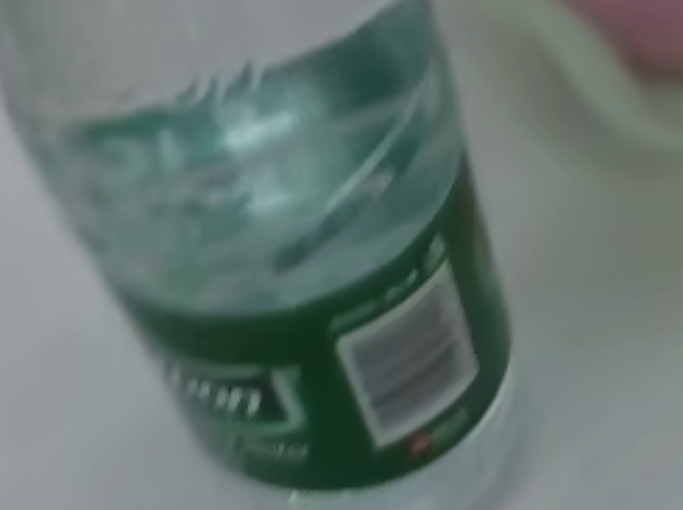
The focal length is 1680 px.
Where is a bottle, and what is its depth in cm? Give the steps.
Position in the image: (213, 40)
Opposite edges: (29, 154), (441, 42)
Size in pixels = √((441 - 29)² + (154 - 42)²) = 427 px
True size ≈ 5.5 cm
Distance from the camera = focal length × true size / size in pixels = 1680 × 5.5 / 427 = 21.6 cm
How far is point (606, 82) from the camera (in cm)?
30.2
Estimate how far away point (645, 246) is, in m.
0.334
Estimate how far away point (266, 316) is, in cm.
23.5
